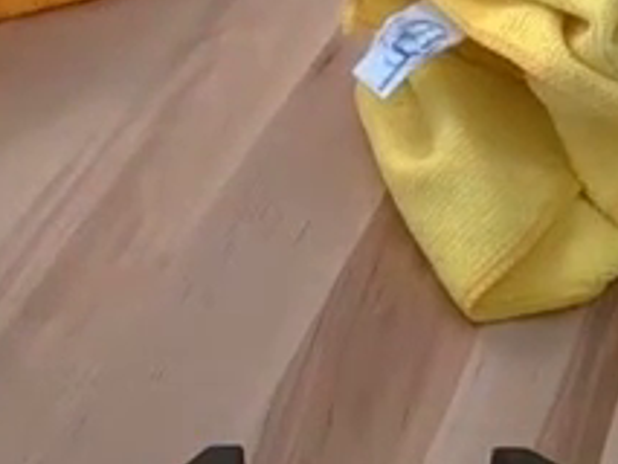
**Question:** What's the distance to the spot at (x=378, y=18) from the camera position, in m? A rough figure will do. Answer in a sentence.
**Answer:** Seen from the camera, the spot at (x=378, y=18) lies at a depth of 0.30 metres.

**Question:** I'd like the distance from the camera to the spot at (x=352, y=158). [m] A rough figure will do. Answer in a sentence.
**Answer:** The spot at (x=352, y=158) is at a depth of 0.31 metres.

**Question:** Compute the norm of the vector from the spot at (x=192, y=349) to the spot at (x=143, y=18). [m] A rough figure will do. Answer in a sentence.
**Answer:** From the spot at (x=192, y=349) to the spot at (x=143, y=18) it is 0.13 metres.

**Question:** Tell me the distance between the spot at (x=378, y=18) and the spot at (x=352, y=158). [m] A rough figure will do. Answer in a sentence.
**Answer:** Taking depth into account, the spot at (x=378, y=18) and the spot at (x=352, y=158) are 0.04 metres apart.

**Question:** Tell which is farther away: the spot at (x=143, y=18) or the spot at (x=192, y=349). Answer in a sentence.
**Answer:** Ranking the spot at (x=143, y=18) and the spot at (x=192, y=349) by depth, the farther comes out as the spot at (x=143, y=18).

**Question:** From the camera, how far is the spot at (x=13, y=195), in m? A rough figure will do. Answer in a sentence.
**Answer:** Relative to the camera, the spot at (x=13, y=195) sits at a depth of 0.27 metres.

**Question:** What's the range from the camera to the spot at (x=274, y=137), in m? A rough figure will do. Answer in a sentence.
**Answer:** The camera sees the spot at (x=274, y=137) at a depth of 0.31 metres.

